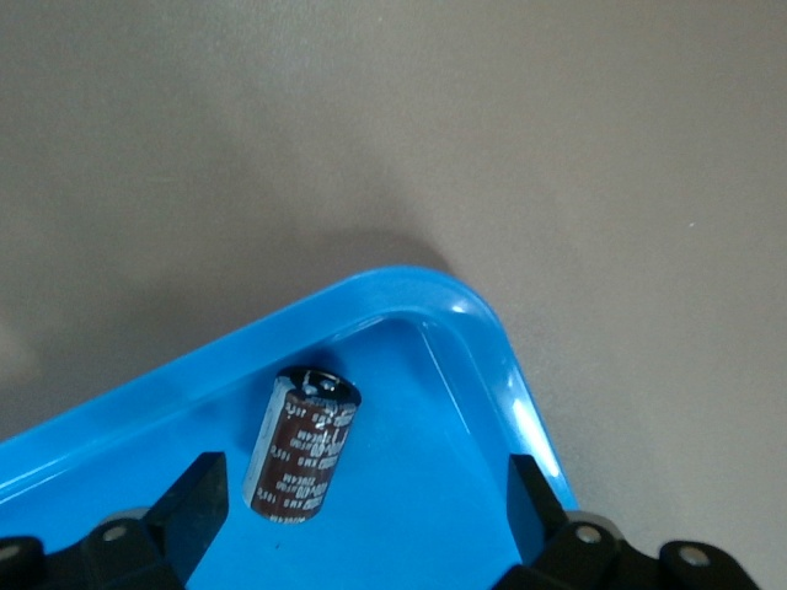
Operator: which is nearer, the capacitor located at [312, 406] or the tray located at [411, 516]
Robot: capacitor
